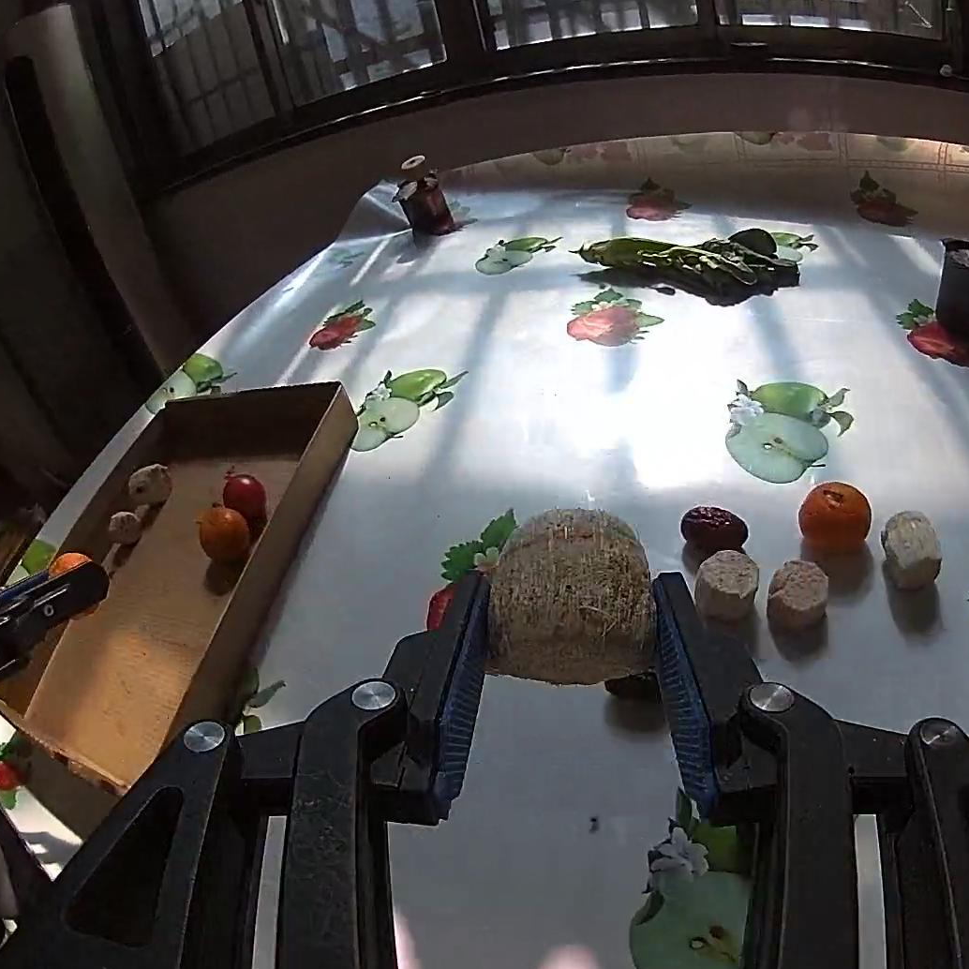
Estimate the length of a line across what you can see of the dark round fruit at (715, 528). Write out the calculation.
Physical size ~ 3.0 cm
Opposite edges: (682, 534), (744, 523)
Size in pixels = sqrt((744 - 682)**2 + (534 - 523)**2) = 63 px
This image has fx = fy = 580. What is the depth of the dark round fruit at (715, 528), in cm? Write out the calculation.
Distance from the camera = focal length * physical size / size in pixels = 580 * 3.0 / 63 = 27.6 cm
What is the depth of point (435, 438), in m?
0.37
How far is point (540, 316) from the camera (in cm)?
46.3
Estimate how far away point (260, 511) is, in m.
0.33
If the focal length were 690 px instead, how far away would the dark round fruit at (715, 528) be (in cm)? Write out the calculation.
Distance from the camera = focal length * physical size / size in pixels = 690 * 3.0 / 63 = 32.9 cm
